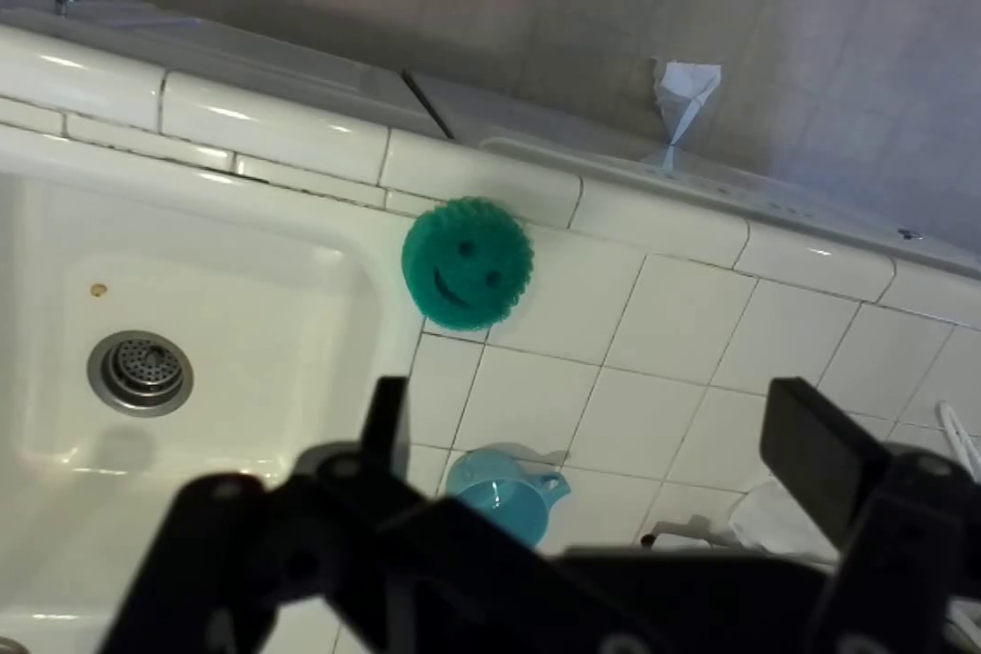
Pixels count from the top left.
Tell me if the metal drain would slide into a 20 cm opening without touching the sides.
Yep.
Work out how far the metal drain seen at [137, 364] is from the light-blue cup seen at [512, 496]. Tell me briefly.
Straight line: 45.4 cm.
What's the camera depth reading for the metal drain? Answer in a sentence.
It's about 75.1 cm away.
